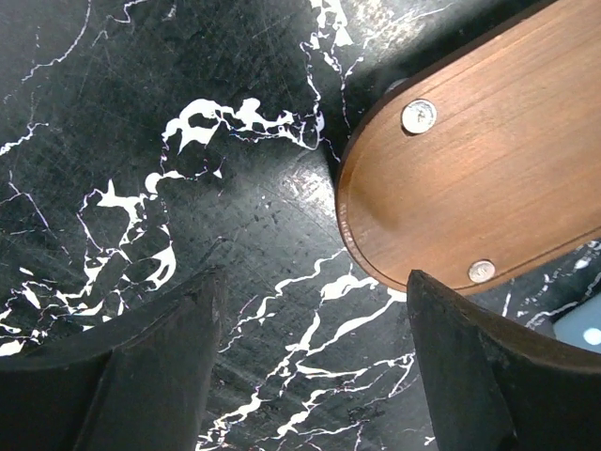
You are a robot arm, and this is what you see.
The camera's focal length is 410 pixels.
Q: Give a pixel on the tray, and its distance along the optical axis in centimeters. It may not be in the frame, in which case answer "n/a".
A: x=531, y=160, 14.9 centimetres
